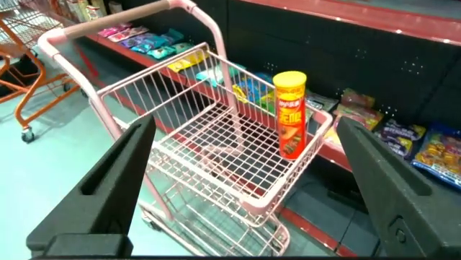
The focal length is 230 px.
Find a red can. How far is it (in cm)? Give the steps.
Position in the image: (289, 112)
Opposite edges: (289, 71), (289, 159)
Apparent span = 159 - 71 = 88 px
Physical span ≈ 21.5 cm
Distance = focal length × physical span / apparent span = 230 × 21.5 / 88 = 56.2 cm
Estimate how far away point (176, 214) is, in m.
1.122
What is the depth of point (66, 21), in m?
1.744
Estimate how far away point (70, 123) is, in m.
1.666
